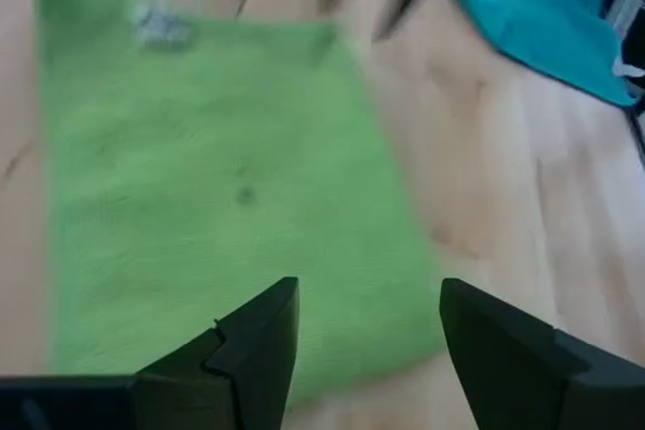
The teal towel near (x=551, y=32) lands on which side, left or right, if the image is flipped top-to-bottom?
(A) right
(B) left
A
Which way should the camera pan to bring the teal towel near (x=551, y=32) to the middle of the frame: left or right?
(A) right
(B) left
A
